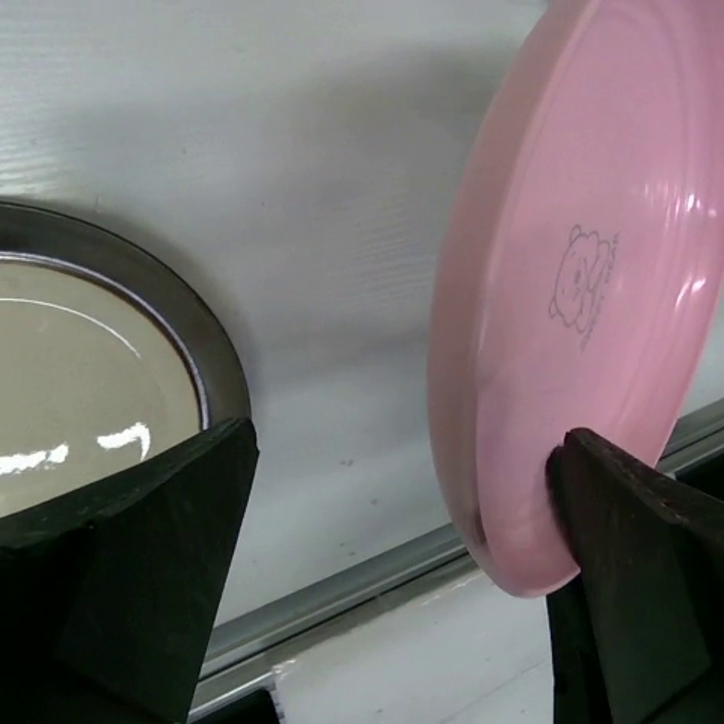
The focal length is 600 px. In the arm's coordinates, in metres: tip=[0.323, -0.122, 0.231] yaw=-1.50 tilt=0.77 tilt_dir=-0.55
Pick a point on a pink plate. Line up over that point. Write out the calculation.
Pink plate: pixel (585, 252)
Spot straight below the gripper: (405, 433)
Gap right in the picture: about 0.078 m
Gap up in the picture: about 0.040 m
Picture right, in the arm's axes = (cos(yaw), sin(yaw)) = (cos(-1.50), sin(-1.50)) = (0.071, -0.997)
Picture up, in the arm's axes = (-sin(yaw), cos(yaw)) = (0.997, 0.071)
Move = gap right * picture right + gap up * picture up = 0.078 * (0.071, -0.997) + 0.040 * (0.997, 0.071) = (0.045, -0.075) m
Target = tip + move = (0.323, -0.122) + (0.045, -0.075) = (0.368, -0.197) m
Length of the move = sqrt(0.045^2 + (-0.075)^2) = 0.087 m
Lined up before the move (within 0.02 m)? 0.087 >= 0.02, so no
